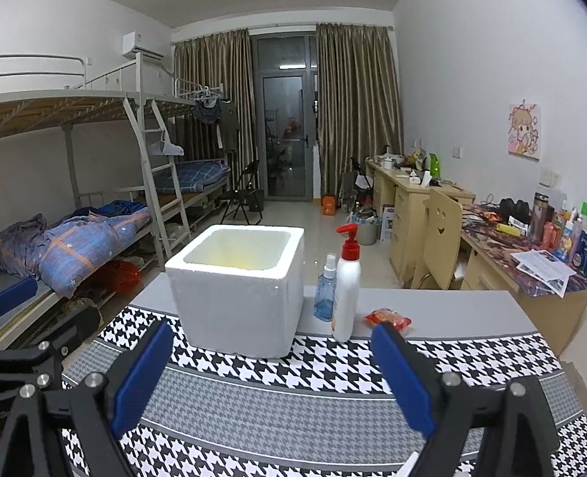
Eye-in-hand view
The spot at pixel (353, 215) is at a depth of 261.8 cm.
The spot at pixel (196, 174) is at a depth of 320.8 cm.
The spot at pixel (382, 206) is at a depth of 259.1 cm.
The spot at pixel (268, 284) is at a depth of 32.2 cm.
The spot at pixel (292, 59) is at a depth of 330.4 cm.
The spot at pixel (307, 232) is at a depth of 295.0 cm.
